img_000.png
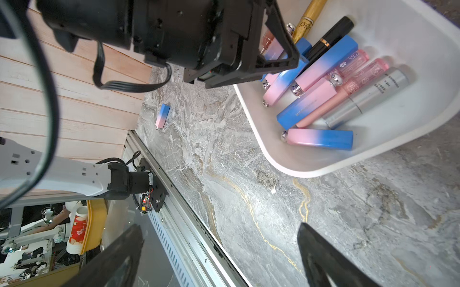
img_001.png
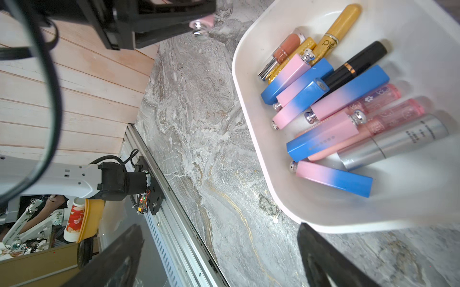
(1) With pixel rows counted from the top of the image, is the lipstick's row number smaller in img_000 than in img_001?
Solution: Yes.
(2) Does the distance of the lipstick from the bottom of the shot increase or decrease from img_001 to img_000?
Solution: Increase.
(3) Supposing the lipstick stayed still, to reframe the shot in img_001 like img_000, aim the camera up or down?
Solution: Down.
